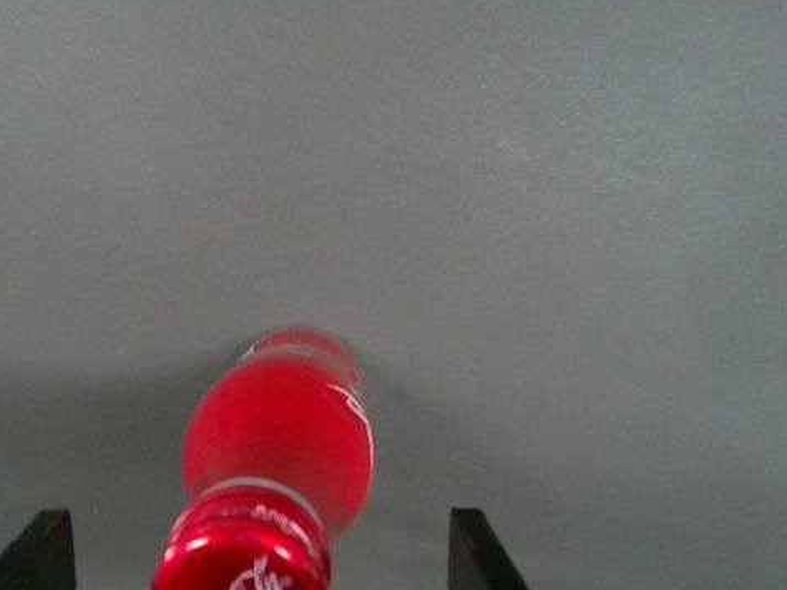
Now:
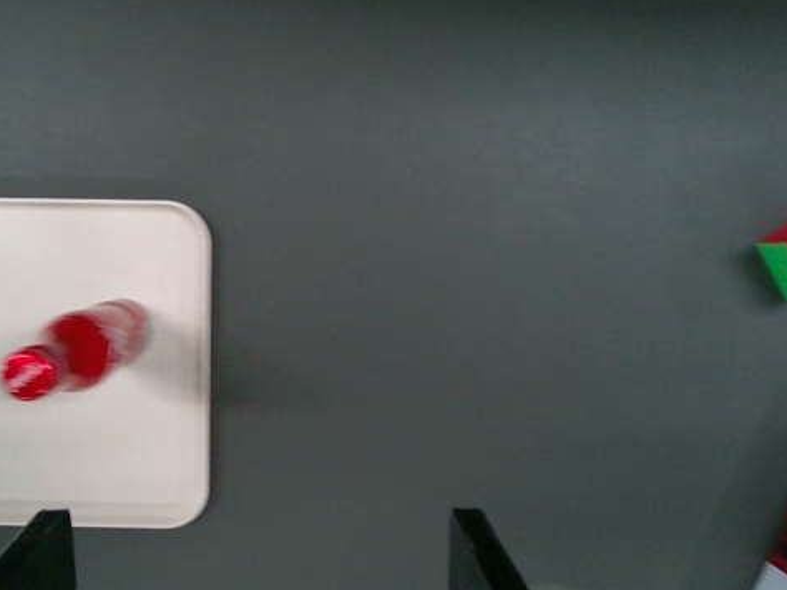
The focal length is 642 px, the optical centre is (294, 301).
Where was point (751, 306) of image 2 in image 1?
out of view
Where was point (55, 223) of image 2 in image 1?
out of view
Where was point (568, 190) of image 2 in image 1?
[528, 86]
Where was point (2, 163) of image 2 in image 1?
out of view
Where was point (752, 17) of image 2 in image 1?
out of view
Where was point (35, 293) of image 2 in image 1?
out of view
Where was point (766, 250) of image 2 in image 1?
out of view
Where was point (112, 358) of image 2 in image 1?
out of view
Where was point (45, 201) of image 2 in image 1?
out of view
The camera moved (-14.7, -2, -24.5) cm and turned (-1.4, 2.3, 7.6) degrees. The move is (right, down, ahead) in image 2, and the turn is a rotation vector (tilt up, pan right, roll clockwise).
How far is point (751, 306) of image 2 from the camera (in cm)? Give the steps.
Match in image 1: out of view, so can't triangulate
Estimated depth ≈ 53.1 cm
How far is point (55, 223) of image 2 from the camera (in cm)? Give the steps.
Match in image 1: out of view, so can't triangulate
Estimated depth ≈ 50.7 cm
